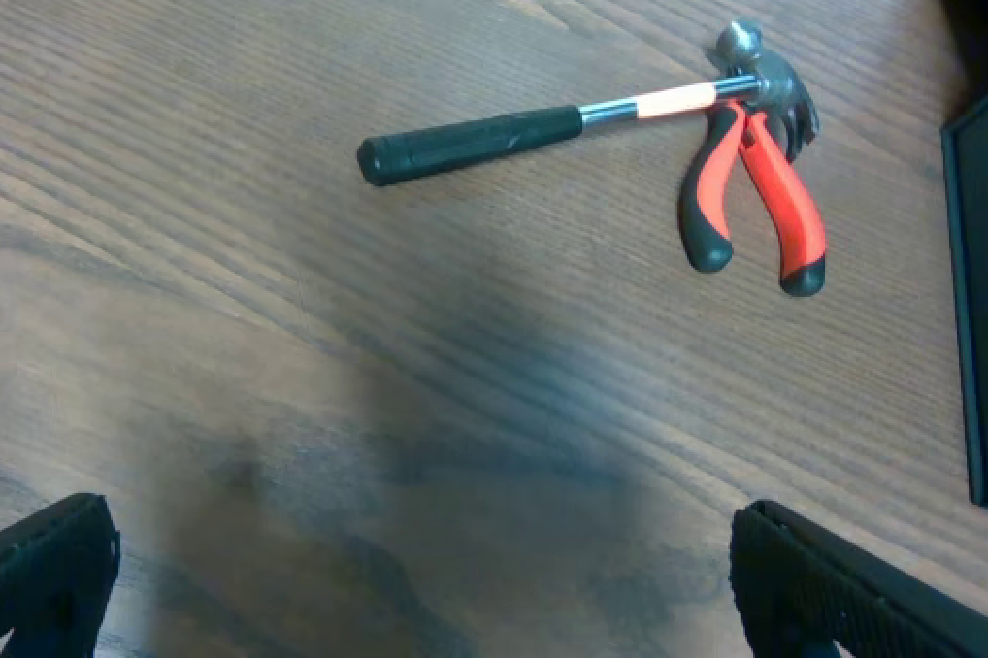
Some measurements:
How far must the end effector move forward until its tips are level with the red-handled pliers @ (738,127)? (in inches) 7.1 inches.
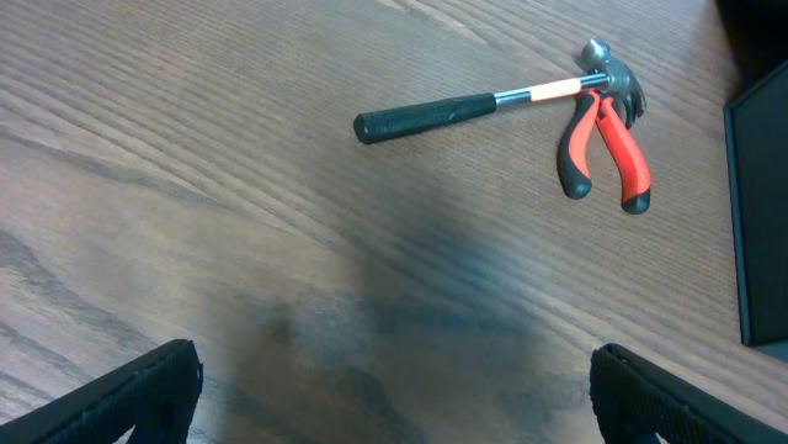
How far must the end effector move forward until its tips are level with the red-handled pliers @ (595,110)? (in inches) 7.1 inches.
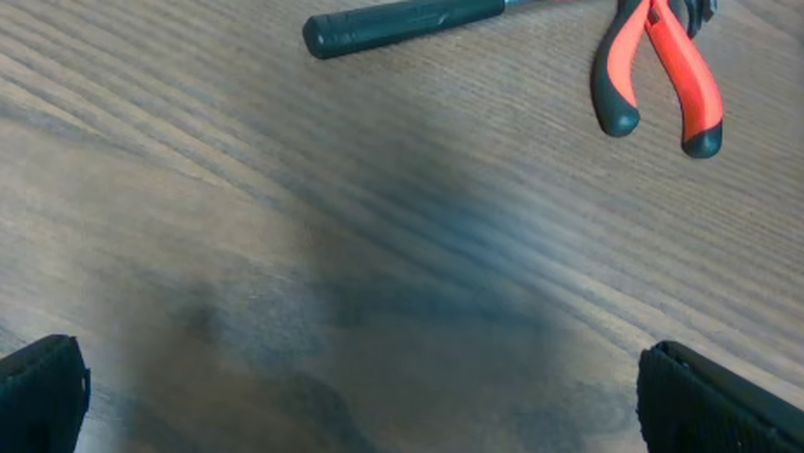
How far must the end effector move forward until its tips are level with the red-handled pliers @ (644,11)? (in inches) 7.1 inches.
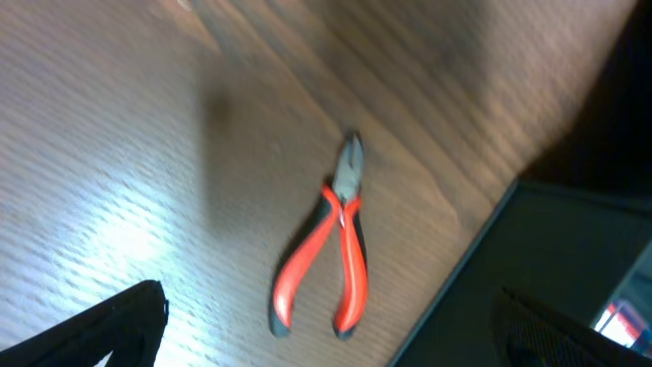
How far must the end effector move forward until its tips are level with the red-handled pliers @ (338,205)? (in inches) 3.0 inches.
